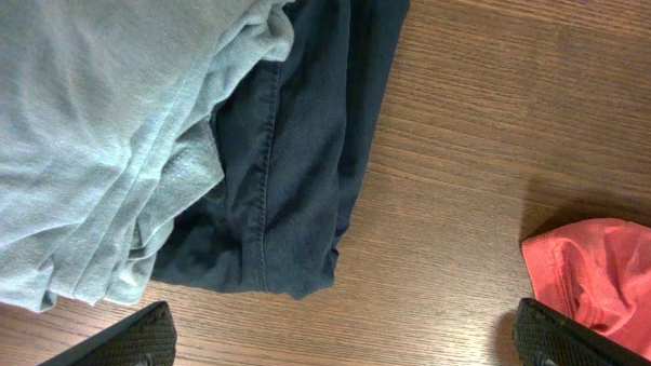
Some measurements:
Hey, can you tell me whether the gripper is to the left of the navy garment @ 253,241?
no

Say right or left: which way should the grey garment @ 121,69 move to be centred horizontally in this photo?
right

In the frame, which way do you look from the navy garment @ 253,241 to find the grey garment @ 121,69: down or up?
up

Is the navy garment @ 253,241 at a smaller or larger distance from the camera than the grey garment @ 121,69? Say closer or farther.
farther

